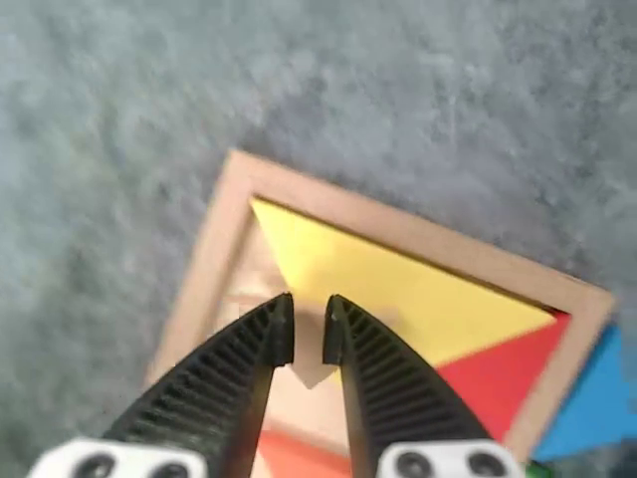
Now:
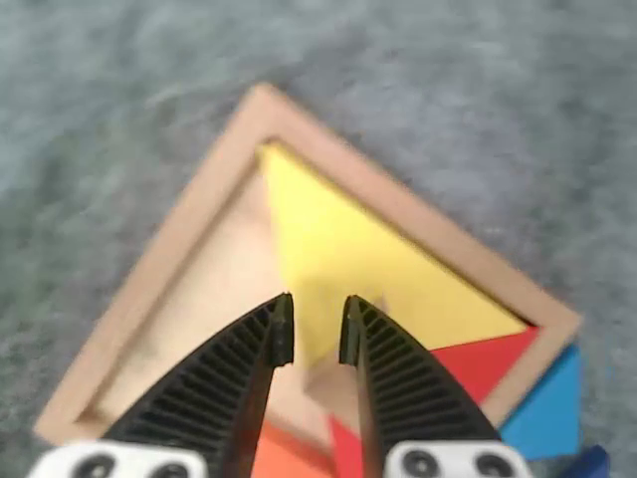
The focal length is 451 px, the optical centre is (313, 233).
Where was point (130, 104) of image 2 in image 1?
[127, 189]
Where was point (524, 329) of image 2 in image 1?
[552, 319]
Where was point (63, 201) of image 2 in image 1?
[92, 288]
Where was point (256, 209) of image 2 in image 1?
[260, 258]
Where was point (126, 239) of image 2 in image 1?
[153, 309]
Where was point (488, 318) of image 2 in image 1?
[513, 314]
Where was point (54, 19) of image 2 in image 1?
[44, 131]
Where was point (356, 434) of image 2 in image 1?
hidden
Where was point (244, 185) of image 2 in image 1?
[243, 239]
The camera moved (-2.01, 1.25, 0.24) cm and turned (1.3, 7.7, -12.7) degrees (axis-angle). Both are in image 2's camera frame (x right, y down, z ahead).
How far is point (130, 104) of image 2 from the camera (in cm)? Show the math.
Match in image 1: (127, 189)
Lens distortion: small
With the camera's turn undone = (127, 189) rotated by (-1.3, -7.7, 12.7) degrees = (67, 147)
Shift in x = 67 - 130 = -63 px
Pixels from centre = 67 - 313 = -246 px
Depth = (focal length * move right - pixels from centre * move ahead) / shift = (451 * (-2.01) - (-246) * 0.24) / (-63) = (-906.51 - (-59.04)) / (-63) = -847.47 / (-63) = 13.5 cm
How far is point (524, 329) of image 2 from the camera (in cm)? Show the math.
Match in image 1: (552, 319)
Lens distortion: small
With the camera's turn undone = (552, 319) rotated by (-1.3, -7.7, 12.7) degrees = (457, 366)
Shift in x = 457 - 524 = -67 px
Pixels from centre = 457 - 313 = 144 px
Depth = (focal length * move right - pixels from centre * move ahead) / shift = (451 * (-2.01) - 144 * 0.24) / (-67) = (-906.51 - 34.56) / (-67) = -941.07 / (-67) = 14.0 cm
